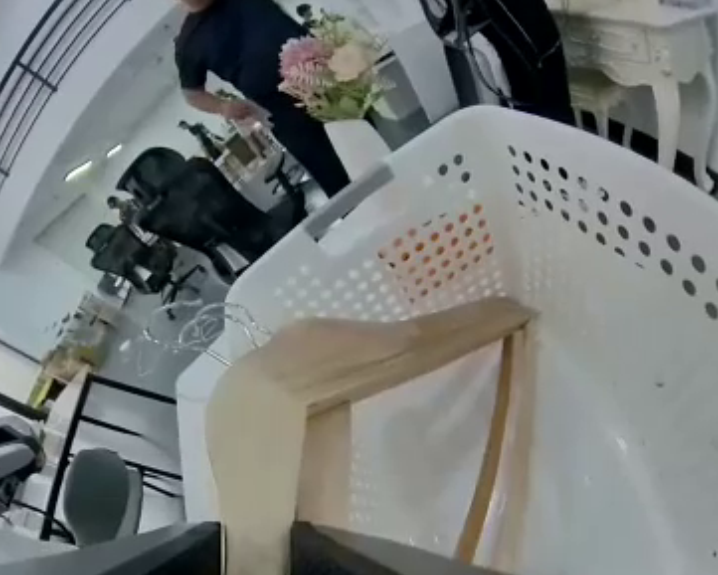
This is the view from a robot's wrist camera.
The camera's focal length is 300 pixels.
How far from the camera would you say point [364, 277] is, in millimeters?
279 mm.
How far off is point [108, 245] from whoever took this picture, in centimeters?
205.9 cm.
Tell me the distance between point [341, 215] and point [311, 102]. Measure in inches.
9.4 in.
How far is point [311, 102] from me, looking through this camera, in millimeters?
392 mm.
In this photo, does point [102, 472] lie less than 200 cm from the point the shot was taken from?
Yes.
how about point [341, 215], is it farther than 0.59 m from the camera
No.
